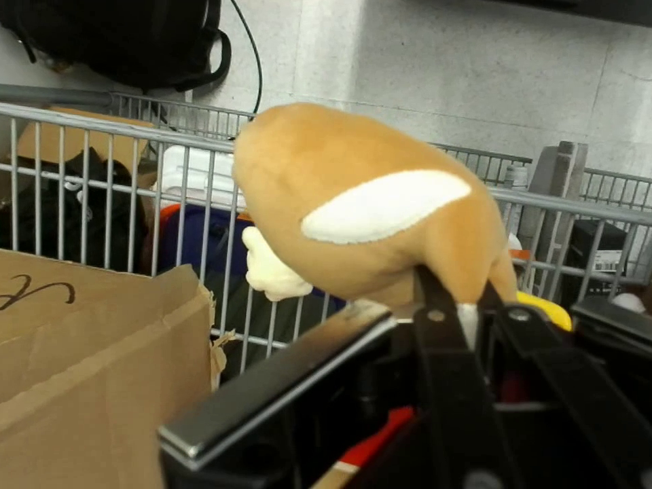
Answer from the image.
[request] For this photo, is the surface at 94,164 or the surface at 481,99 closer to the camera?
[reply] the surface at 94,164
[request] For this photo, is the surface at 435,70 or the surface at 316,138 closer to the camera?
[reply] the surface at 316,138
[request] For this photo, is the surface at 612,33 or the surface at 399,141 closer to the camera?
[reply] the surface at 399,141
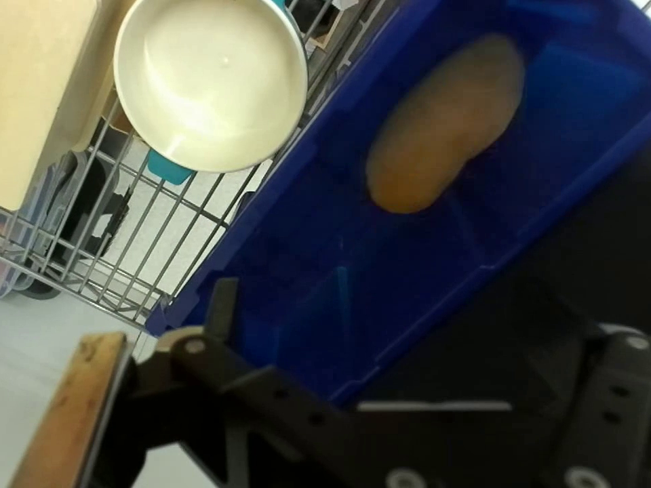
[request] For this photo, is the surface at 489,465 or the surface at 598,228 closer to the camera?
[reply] the surface at 489,465
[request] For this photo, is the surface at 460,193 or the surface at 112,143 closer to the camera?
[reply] the surface at 460,193
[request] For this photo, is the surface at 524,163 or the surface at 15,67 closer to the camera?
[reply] the surface at 15,67
